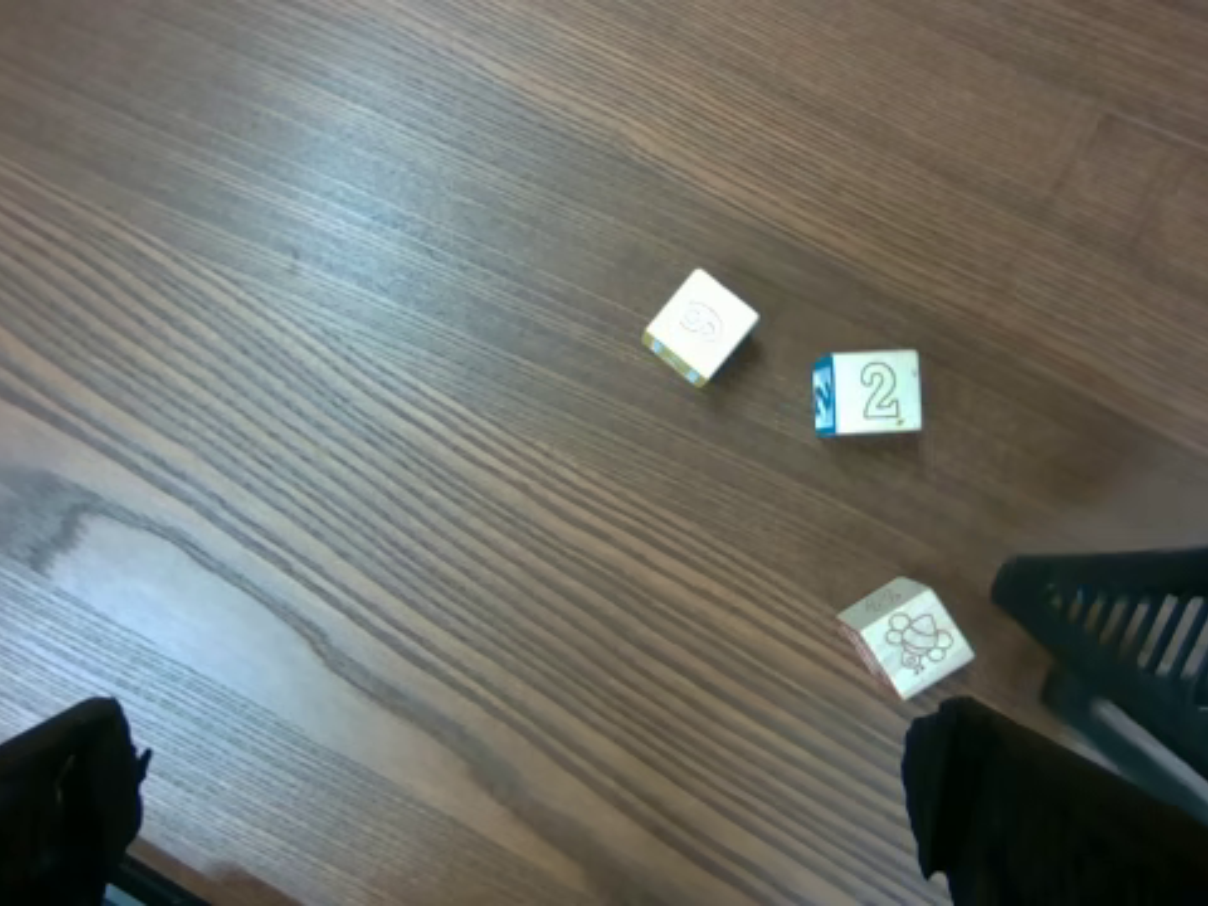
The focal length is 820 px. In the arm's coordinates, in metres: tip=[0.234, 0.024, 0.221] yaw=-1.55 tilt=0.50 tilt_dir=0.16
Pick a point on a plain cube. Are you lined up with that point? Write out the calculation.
Plain cube: at (703, 323)
Spot straight below the gripper: (577, 564)
Gap right in the image ≈ 0.046 m
Gap up in the image ≈ 0.090 m
Image right, in the arm's axes = (cos(yaw), sin(yaw)) = (cos(-1.55), sin(-1.55)) = (0.021, -1.000)
Image up, in the arm's axes = (-sin(yaw), cos(yaw)) = (1.000, 0.021)
Move = gap right × image right + gap up × image up = 0.046 × (0.021, -1.000) + 0.090 × (1.000, 0.021) = (0.091, -0.044) m
Target = tip + move = (0.234, 0.024) + (0.091, -0.044) = (0.325, -0.020) m
Distance to move = √(0.091² + (-0.044)²) = 0.101 m
Lined up (within 0.02 m)? 0.101 ≥ 0.02, so no
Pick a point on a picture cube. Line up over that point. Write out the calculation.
Picture cube: at (909, 637)
Spot straight below the gripper: (577, 564)
Gap right in the image ≈ 0.119 m
Gap up in the image ≈ -0.021 m
Image right, in the arm's axes = (cos(yaw), sin(yaw)) = (cos(-1.55), sin(-1.55)) = (0.021, -1.000)
Image up, in the arm's axes = (-sin(yaw), cos(yaw)) = (1.000, 0.021)
Move = gap right × image right + gap up × image up = 0.119 × (0.021, -1.000) + (-0.021) × (1.000, 0.021) = (-0.019, -0.119) m
Target = tip + move = (0.234, 0.024) + (-0.019, -0.119) = (0.215, -0.095) m
Distance to move = √((-0.019)² + (-0.119)²) = 0.121 m
Lined up already (within 0.02 m)? 0.121 ≥ 0.02, so no
